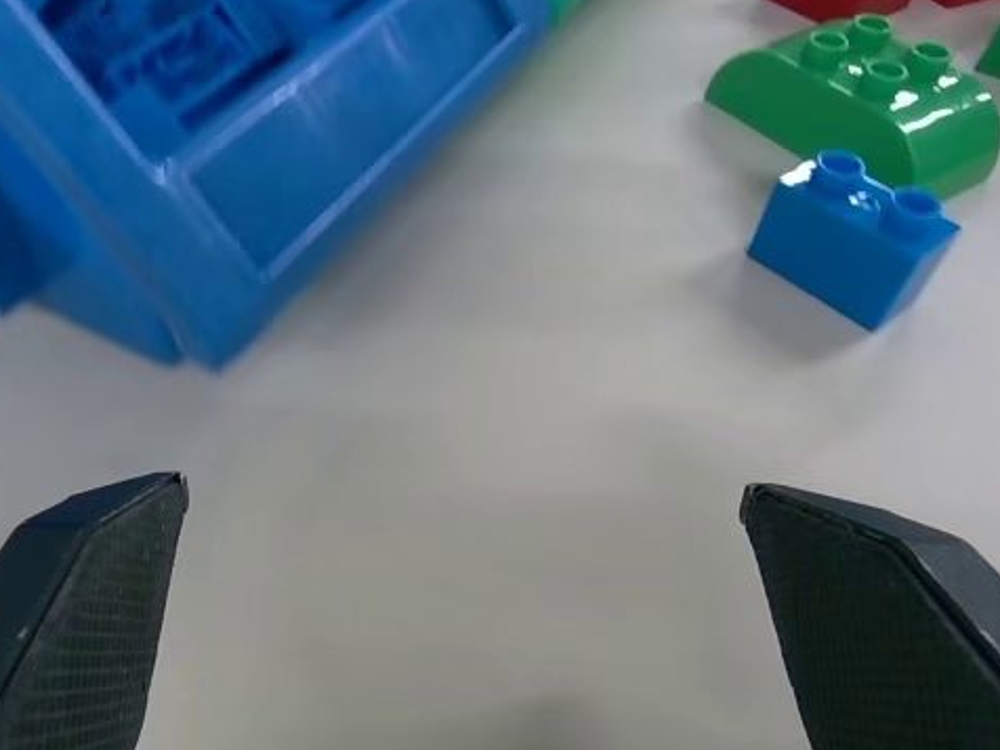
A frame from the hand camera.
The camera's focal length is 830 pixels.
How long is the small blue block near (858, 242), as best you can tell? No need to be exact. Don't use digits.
Three centimetres
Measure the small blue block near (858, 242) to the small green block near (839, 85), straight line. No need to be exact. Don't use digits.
Five centimetres
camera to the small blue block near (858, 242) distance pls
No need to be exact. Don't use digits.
Sixteen centimetres
